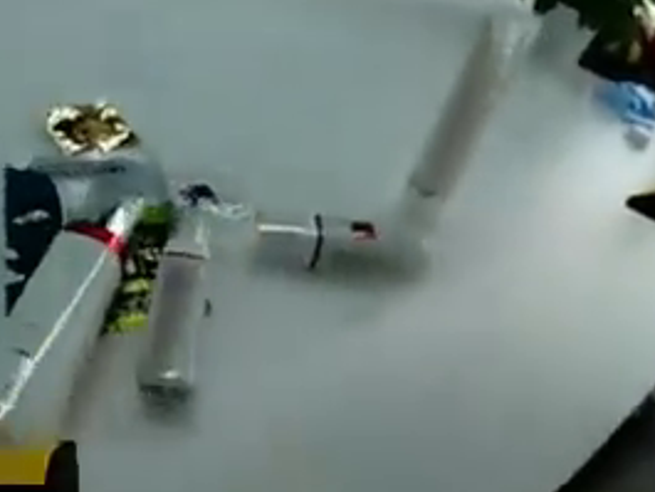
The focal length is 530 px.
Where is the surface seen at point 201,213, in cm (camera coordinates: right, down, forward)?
(-8.6, -2.1, 35.0)

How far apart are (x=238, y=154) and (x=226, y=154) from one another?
0.011m

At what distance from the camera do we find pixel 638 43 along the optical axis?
929 millimetres

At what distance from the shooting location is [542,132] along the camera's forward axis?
665mm

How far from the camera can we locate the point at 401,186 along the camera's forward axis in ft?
1.477

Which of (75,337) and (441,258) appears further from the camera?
(441,258)

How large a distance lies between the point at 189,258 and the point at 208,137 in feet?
0.557

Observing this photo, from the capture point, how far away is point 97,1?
56.0 cm

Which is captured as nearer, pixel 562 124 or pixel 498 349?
pixel 498 349

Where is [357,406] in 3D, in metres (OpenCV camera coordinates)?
(0.016, 0.088, 0.278)

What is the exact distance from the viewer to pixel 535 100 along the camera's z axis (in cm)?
75.6

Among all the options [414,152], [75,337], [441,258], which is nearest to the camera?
[75,337]

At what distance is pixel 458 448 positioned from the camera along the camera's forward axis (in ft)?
0.901

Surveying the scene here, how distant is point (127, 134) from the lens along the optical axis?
387 millimetres

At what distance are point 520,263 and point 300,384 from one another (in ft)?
0.772

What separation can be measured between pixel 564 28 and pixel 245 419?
1041 mm

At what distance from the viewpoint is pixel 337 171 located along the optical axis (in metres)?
0.437

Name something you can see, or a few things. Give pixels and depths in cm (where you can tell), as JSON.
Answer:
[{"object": "red band", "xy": [102, 238]}, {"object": "flat sachets", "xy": [43, 226], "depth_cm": 29.3}]
